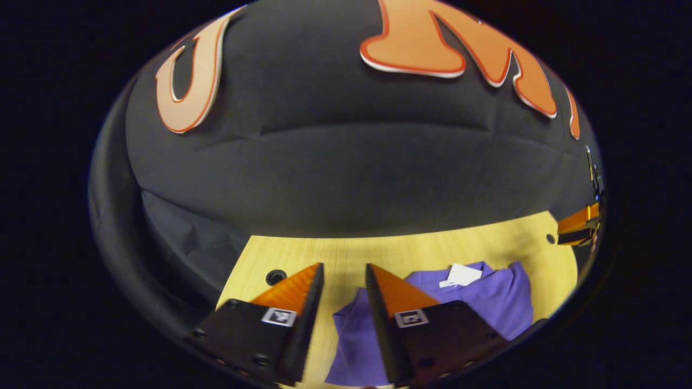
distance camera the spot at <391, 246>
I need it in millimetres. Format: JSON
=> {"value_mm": 403}
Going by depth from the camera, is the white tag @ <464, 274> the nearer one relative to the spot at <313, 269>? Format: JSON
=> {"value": false}
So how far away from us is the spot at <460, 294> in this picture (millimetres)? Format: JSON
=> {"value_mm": 238}
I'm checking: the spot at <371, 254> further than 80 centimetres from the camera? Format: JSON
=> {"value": false}
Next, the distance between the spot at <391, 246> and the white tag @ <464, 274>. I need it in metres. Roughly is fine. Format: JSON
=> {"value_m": 0.20}
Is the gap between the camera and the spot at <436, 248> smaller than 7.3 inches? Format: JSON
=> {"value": false}
